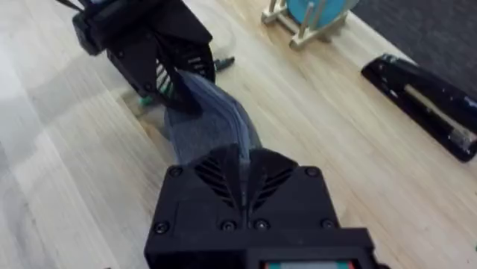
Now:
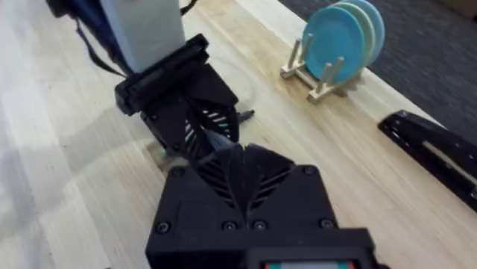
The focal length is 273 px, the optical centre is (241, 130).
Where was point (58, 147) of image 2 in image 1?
[26, 99]
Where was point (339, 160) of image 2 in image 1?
[321, 106]
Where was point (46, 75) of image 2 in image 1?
[4, 22]
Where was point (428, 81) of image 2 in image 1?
[416, 36]
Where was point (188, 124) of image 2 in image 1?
[160, 64]
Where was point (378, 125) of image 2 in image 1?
[362, 71]
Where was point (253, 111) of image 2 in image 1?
[232, 59]
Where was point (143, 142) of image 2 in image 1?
[117, 91]
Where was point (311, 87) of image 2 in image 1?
[294, 32]
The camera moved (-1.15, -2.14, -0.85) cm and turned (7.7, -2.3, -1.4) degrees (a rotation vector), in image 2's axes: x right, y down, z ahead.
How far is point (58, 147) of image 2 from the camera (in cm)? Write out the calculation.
Same point in image 1: (26, 99)
Lens distortion: small
Corrected for the turn = (26, 99) rotated by (-7.7, 2.3, 1.4) degrees = (45, 131)
Disparity in y = 131 - 147 = -16 px
Pixels from centre = 131 - 130 = 1 px
Depth = (focal length · move down - pixels from centre · move ahead) / disparity = (273 · (-2.14) - 1 · (-0.85)) / (-16) = (-584.22 - (-0.85)) / (-16) = -583.37 / (-16) = 36.5 cm
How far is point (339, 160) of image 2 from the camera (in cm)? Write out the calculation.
Same point in image 1: (321, 106)
Lens distortion: small
Corrected for the turn = (321, 106) rotated by (-7.7, 2.3, 1.4) degrees = (333, 145)
Disparity in y = 145 - 160 = -15 px
Pixels from centre = 145 - 130 = 15 px
Depth = (focal length · move down - pixels from centre · move ahead) / disparity = (273 · (-2.14) - 15 · (-0.85)) / (-15) = (-584.22 - (-12.75)) / (-15) = -571.47 / (-15) = 38.1 cm
